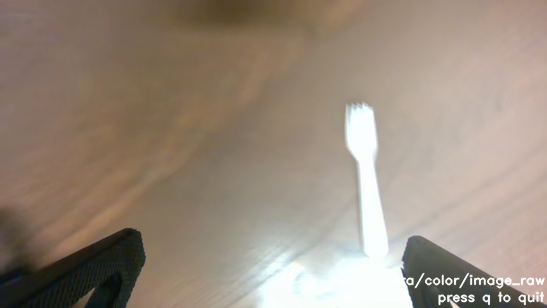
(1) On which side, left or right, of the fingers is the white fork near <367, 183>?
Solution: right
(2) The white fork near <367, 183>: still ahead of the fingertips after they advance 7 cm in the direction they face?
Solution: yep
